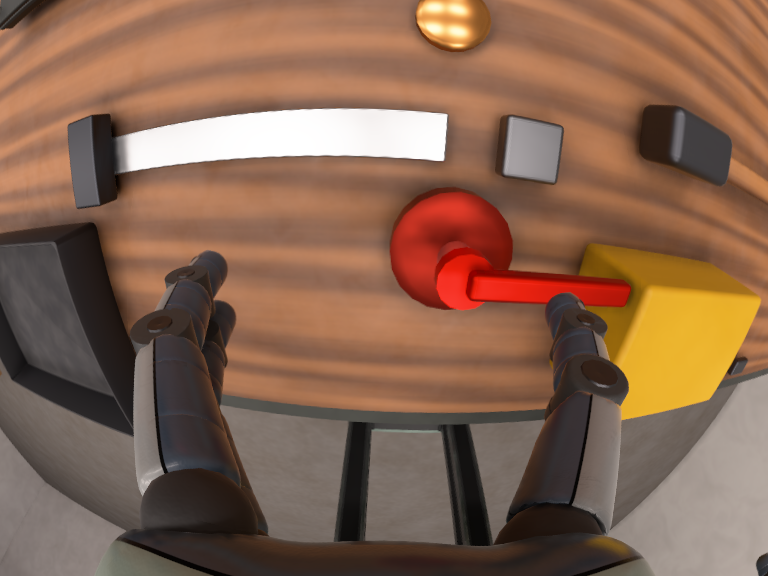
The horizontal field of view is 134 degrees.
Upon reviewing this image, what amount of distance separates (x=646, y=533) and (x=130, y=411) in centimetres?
464.5

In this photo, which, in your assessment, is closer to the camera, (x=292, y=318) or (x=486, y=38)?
(x=486, y=38)

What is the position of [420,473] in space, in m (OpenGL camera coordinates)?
(0.223, -1.136, -1.777)

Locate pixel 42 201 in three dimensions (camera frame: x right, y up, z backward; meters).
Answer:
(-0.399, 0.101, -0.222)

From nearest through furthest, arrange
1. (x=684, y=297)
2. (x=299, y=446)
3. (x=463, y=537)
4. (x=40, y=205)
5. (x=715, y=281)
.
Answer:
(x=684, y=297) → (x=715, y=281) → (x=40, y=205) → (x=463, y=537) → (x=299, y=446)

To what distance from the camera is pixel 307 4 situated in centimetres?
16.5

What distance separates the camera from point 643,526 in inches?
87.24

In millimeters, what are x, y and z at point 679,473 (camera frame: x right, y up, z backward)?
(3068, -1926, -2006)

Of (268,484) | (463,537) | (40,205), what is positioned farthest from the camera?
(268,484)

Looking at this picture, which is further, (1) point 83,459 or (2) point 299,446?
(1) point 83,459

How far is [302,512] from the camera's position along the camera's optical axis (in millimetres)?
2119

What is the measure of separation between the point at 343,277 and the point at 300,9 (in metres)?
0.212

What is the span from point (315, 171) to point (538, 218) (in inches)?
6.83

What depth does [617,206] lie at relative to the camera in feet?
0.736

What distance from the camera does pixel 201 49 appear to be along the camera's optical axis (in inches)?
6.92

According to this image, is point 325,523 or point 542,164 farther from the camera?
point 325,523

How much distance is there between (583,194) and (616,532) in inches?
193.98

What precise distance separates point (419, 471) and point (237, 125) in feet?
6.622

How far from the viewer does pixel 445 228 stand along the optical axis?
8.26 inches

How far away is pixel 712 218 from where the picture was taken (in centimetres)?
21.8

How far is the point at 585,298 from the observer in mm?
179

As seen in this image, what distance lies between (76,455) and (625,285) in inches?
190.17

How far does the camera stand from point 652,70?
16.6 centimetres
